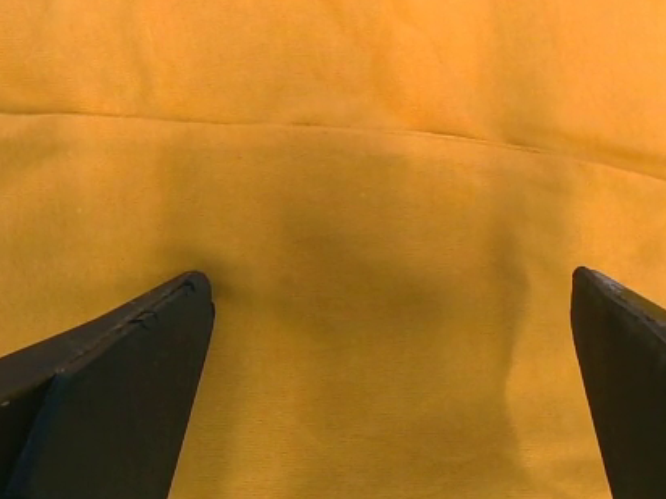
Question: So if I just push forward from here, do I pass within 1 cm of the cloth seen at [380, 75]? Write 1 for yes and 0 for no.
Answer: 0

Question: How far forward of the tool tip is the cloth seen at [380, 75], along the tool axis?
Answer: Around 51 mm

